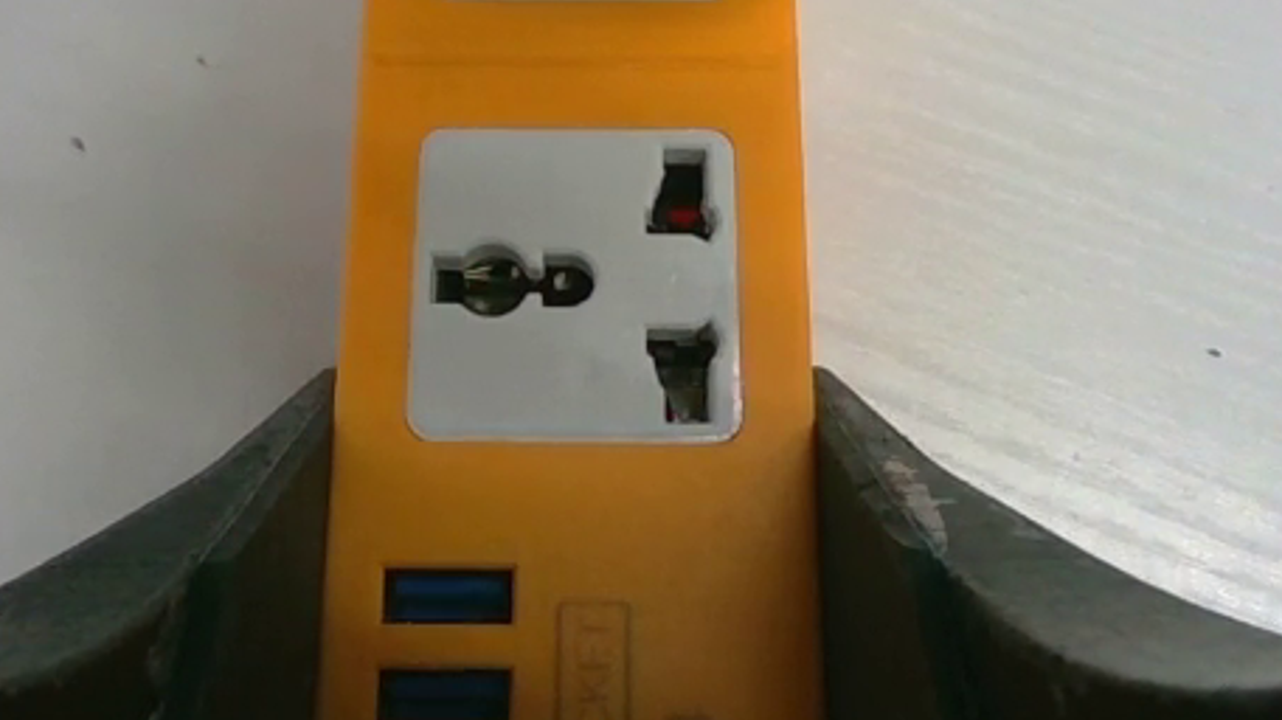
> Quick one: depth of the socket at (580, 226)? Roughly is fine.
About 0.13 m
> How far should the jaws open to grab the socket at (580, 226)? Roughly is fine.
About 0.03 m
